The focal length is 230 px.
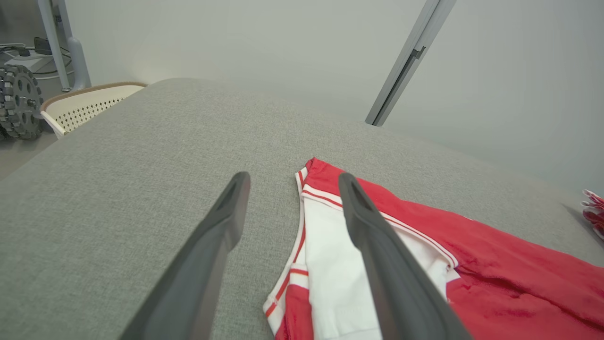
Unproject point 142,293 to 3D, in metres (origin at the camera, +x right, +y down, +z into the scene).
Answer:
(-0.113, 0.093, 0.159)

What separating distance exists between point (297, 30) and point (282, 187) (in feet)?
1.809

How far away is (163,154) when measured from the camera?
26.1 centimetres

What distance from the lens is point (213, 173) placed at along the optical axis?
254 millimetres

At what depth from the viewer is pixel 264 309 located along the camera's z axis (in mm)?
168

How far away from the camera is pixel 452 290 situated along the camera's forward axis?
8.02 inches

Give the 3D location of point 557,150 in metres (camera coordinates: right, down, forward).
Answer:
(0.893, -0.041, 0.765)

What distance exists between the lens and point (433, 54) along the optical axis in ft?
2.124

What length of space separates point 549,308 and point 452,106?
25.84 inches

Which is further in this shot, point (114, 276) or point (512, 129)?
point (512, 129)

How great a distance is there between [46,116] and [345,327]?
80.5cm

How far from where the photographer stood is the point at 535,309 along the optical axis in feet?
0.673

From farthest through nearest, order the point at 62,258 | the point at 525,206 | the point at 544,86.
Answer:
the point at 544,86 > the point at 525,206 > the point at 62,258

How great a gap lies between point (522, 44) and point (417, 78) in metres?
0.277

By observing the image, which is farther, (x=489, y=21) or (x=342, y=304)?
(x=489, y=21)

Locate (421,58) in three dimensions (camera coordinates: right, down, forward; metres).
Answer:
(0.346, -0.300, 0.659)

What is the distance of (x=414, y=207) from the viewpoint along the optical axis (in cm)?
27.1

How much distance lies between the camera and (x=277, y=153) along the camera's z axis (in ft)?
1.010

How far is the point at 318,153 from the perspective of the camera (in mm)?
329

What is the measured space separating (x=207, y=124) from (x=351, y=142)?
223 mm

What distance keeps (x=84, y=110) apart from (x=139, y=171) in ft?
2.431

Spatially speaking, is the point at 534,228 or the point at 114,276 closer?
the point at 114,276

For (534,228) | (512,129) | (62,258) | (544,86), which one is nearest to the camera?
(62,258)
